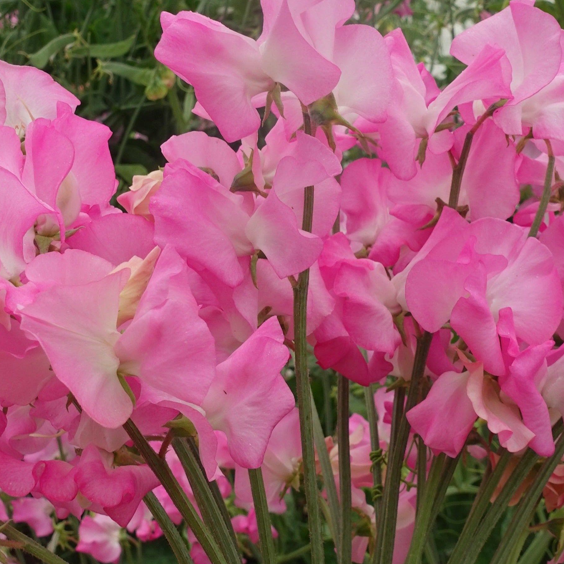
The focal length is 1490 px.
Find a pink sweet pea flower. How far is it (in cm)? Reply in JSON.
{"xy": [282, 50], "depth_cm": 39.6}
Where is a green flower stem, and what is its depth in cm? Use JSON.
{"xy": [315, 546], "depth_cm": 43.4}
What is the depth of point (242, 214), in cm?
39.9
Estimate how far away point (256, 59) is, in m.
0.402
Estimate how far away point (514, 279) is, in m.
0.400
